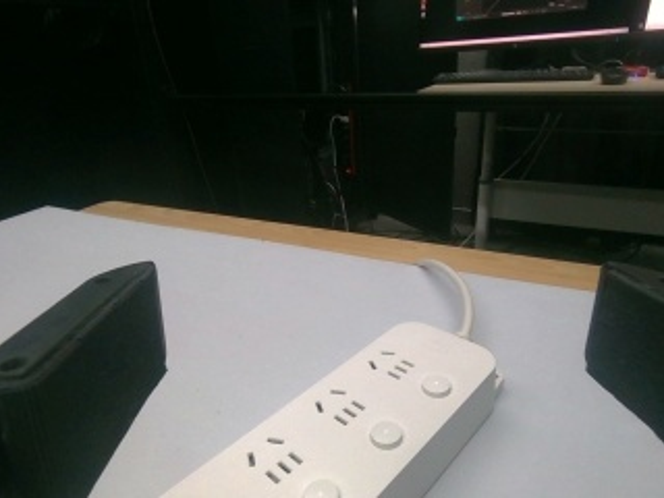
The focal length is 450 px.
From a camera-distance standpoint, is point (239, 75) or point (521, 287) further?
point (239, 75)

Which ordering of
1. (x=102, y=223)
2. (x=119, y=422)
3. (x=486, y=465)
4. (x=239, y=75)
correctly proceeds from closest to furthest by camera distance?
(x=119, y=422) < (x=486, y=465) < (x=102, y=223) < (x=239, y=75)

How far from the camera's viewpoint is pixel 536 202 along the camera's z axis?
1.644 meters

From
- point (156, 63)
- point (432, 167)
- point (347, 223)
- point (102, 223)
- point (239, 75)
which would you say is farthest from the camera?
point (347, 223)

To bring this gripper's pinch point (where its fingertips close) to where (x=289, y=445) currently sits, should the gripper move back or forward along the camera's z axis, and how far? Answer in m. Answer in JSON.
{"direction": "forward", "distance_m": 0.091}

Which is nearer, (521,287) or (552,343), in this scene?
(552,343)

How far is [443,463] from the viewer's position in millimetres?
217

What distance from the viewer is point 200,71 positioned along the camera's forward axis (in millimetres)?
1625

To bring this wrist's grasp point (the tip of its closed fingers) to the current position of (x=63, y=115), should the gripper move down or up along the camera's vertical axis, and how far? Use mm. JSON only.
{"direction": "up", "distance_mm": 349}

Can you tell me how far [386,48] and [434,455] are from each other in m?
1.695

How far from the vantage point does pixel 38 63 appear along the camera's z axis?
3.459 ft

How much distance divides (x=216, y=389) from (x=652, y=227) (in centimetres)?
164.3

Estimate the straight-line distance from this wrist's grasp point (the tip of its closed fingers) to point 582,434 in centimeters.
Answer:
20.0

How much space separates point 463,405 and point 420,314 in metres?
0.136

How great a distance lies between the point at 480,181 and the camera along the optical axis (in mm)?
1675

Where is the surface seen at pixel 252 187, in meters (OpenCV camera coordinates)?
(-0.320, -0.245, 1.797)

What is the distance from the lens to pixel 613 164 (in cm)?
175.4

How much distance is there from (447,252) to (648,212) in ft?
4.361

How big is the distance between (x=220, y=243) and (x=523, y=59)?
1.487 m

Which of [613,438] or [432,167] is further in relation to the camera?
[432,167]

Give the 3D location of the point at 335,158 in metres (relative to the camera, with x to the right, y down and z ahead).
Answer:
(0.013, -0.420, 2.101)

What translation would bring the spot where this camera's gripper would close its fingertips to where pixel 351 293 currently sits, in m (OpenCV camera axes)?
(0.010, 0.032, 0.279)

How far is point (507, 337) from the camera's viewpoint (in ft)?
1.054

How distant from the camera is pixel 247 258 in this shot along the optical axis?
1.547ft

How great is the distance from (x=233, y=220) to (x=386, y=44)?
1312 millimetres

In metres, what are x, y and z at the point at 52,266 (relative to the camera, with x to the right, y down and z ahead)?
(-0.301, 0.019, 0.478)

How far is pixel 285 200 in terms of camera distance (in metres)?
1.820
